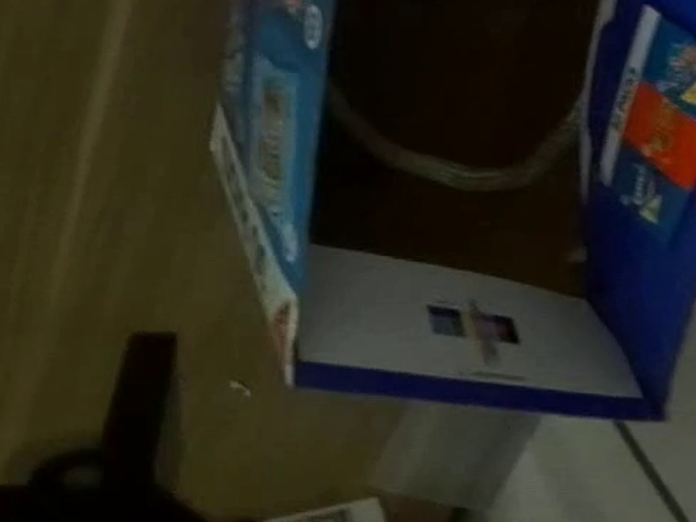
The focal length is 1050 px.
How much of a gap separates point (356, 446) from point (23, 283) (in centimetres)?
26.4

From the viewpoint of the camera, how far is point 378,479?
0.769 metres

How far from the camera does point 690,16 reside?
38.8 centimetres

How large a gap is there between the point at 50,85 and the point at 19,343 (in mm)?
176

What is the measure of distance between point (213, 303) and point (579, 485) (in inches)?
10.26

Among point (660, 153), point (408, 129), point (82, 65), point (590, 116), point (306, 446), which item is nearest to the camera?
point (660, 153)

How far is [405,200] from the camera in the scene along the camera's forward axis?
24.80 inches

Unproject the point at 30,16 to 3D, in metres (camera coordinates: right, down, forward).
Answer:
(-0.170, -0.131, 0.544)

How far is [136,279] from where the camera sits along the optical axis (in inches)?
25.29

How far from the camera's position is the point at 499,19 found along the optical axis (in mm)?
593

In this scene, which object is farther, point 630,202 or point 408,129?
point 408,129

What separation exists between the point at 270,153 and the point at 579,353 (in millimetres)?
162

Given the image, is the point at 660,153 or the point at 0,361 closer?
the point at 660,153

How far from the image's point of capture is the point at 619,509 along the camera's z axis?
2.121 ft

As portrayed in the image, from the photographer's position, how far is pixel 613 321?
473 mm

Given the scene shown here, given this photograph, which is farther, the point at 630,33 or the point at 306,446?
the point at 306,446

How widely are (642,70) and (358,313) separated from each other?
0.146 m

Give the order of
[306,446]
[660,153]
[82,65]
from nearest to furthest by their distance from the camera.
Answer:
[660,153], [82,65], [306,446]

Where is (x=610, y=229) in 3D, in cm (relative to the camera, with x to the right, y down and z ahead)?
(11.2, -1.4, 46.0)

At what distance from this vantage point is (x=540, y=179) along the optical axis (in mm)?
632

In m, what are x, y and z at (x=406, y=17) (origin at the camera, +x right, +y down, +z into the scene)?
(0.032, -0.135, 0.581)

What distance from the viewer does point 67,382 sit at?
671 mm

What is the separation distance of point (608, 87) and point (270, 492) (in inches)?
16.90
